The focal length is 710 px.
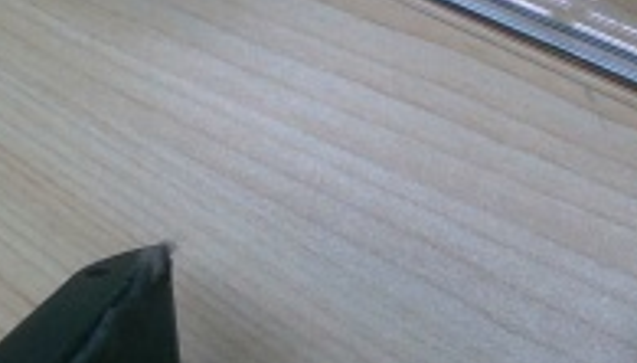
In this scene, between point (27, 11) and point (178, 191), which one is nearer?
point (178, 191)

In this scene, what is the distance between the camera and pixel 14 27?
14.6cm

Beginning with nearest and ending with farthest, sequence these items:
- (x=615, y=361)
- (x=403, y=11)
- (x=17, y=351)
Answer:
(x=17, y=351) < (x=615, y=361) < (x=403, y=11)

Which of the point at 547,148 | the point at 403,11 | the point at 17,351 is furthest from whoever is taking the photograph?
the point at 403,11

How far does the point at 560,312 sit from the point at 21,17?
11.6cm

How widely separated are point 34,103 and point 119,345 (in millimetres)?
77

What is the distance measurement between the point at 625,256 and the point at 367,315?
1.65 inches

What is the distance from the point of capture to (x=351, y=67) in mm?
134

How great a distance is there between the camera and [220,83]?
0.13 meters

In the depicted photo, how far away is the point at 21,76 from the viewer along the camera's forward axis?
0.456ft

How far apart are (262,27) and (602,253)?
0.08 m

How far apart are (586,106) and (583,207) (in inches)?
0.85

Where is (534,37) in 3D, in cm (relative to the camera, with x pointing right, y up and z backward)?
(4.1, 2.7, -13.5)

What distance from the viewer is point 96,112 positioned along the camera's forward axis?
0.13 m

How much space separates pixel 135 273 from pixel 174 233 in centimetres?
3.8

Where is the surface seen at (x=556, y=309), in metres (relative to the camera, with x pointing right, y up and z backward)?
(0.036, -0.019, -0.104)

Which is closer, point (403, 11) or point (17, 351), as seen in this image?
point (17, 351)

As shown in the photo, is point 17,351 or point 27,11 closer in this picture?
point 17,351

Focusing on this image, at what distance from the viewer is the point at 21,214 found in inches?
4.82

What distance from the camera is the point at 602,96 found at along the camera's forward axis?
0.413 ft

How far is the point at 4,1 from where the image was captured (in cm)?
15.1

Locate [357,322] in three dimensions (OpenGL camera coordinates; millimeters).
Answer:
(6, -21, -106)

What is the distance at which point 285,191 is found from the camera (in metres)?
0.12
